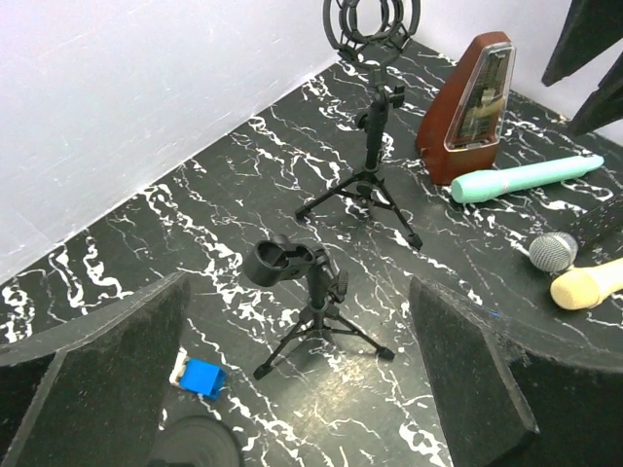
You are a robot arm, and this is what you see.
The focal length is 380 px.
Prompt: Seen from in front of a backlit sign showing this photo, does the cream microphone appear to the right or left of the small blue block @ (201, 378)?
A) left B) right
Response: B

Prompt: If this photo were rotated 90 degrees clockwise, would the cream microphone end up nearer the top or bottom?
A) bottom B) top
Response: A

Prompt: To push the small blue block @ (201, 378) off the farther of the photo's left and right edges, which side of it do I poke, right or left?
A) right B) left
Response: B

